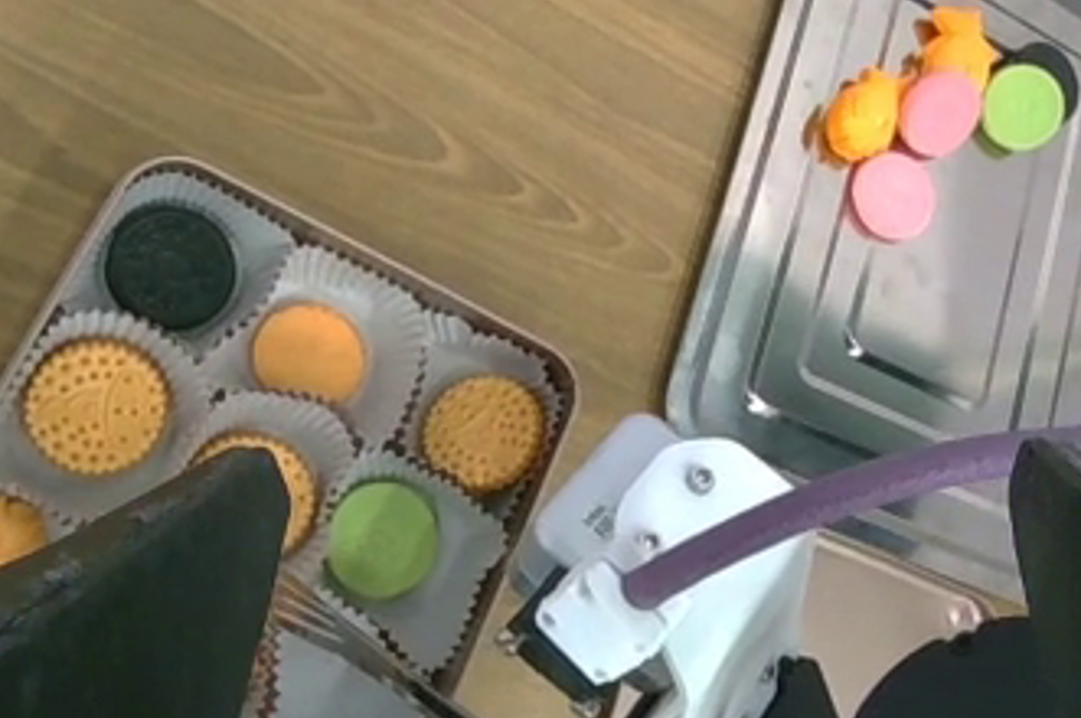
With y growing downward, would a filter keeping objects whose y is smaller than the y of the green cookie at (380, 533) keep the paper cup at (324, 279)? yes
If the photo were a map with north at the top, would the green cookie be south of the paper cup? yes
